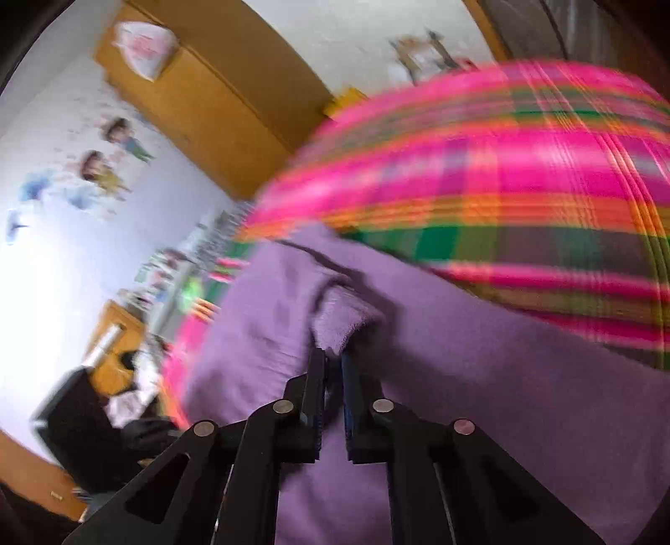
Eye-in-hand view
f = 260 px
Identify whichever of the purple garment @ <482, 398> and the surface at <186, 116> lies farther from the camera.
The surface at <186, 116>.
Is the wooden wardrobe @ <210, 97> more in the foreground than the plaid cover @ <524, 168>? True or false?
False.
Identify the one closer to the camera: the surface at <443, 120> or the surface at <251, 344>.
The surface at <251, 344>.
